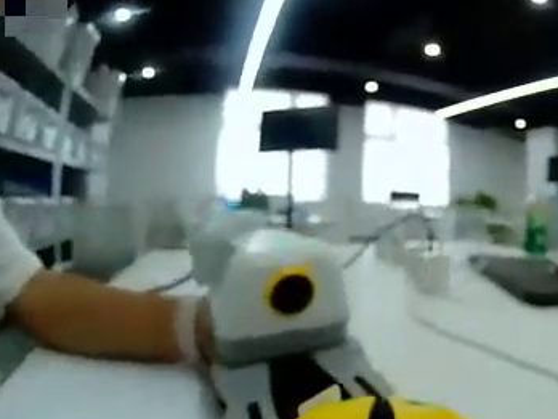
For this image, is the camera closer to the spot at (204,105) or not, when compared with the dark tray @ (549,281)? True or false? false
